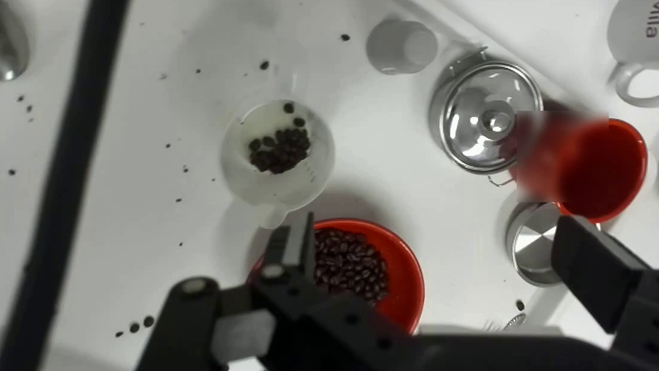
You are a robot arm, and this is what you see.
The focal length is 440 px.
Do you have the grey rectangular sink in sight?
No

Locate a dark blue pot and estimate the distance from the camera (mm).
There isn't a dark blue pot in this view.

Find the lidded pot. Give the pixel, then the depth in mm.
(493, 119), 370 mm

From the camera, how far is the spot at pixel (301, 302)?
The spot at pixel (301, 302) has a depth from the camera of 104 mm.

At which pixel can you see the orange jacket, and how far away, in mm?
I'd need a view that shows the orange jacket, and this one doesn't.

